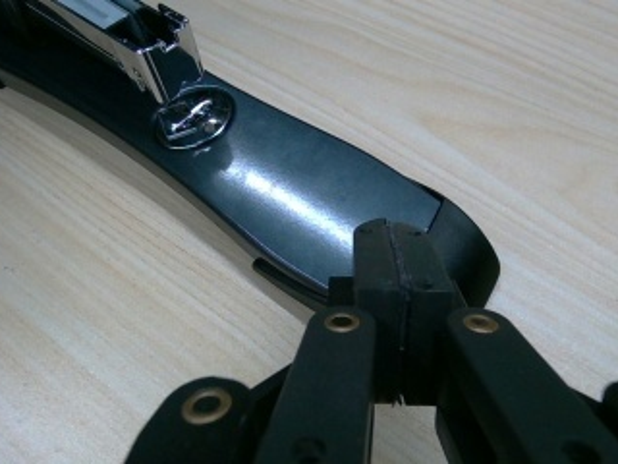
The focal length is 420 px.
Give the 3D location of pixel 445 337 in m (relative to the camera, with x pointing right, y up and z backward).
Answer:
(0.023, -0.018, -0.069)

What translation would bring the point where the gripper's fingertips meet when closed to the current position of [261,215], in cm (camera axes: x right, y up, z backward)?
(-3.3, 1.1, -1.3)

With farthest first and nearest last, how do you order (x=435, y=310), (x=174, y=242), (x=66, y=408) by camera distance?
(x=174, y=242)
(x=66, y=408)
(x=435, y=310)

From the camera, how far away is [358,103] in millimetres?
164

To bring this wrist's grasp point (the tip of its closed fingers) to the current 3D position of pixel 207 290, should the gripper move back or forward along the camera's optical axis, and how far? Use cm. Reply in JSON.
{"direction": "forward", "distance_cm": 1.9}

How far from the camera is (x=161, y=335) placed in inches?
4.91

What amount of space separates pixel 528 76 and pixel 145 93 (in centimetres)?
14.9

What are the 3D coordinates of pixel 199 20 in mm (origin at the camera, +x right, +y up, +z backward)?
(-48, 94, -191)

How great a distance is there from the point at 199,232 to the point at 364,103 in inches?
3.14

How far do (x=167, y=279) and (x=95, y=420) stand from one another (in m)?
0.041

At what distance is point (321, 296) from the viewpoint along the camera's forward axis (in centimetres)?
11.6

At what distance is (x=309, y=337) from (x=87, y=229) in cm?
10.6

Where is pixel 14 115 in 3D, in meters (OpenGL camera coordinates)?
(-0.110, 0.044, -0.168)

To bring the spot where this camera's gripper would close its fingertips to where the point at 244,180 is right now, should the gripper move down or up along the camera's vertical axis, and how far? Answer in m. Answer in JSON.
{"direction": "up", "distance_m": 0.022}

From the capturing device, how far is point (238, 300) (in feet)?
0.421

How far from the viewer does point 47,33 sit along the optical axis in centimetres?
16.0

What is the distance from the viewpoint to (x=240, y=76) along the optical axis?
0.569 ft

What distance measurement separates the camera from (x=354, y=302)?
0.077 m

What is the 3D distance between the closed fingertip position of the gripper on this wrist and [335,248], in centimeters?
1.4

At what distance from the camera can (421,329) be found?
0.240ft

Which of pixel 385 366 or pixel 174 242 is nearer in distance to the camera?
pixel 385 366

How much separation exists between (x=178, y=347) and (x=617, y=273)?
0.448 ft

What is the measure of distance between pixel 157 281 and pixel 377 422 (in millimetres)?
77

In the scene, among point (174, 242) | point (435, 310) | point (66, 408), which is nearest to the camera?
point (435, 310)

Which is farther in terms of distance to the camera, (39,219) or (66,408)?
(39,219)

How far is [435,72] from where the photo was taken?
0.559 feet
